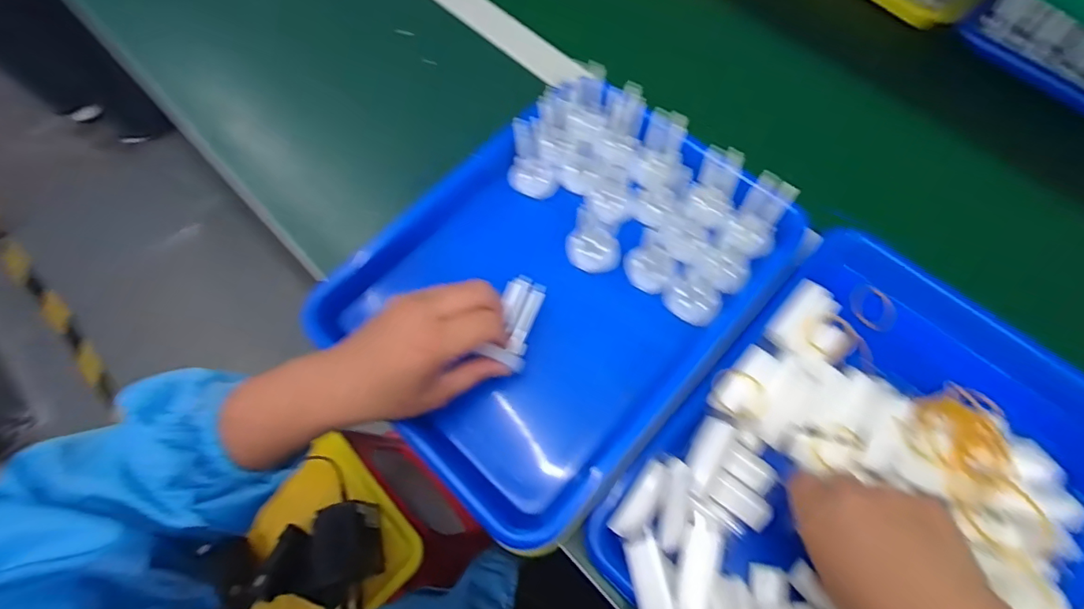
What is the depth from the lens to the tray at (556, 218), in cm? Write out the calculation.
Edge pixels: (447, 487), (780, 180)
Physical size across the line of sight ≈ 35.1 cm
Apparent size = √((780 - 447)² + (487 - 180)²) = 453 px
Focal length ≈ 510 px
Depth = focal length × physical size / apparent size = 510 × 35.1 / 453 = 39.5 cm
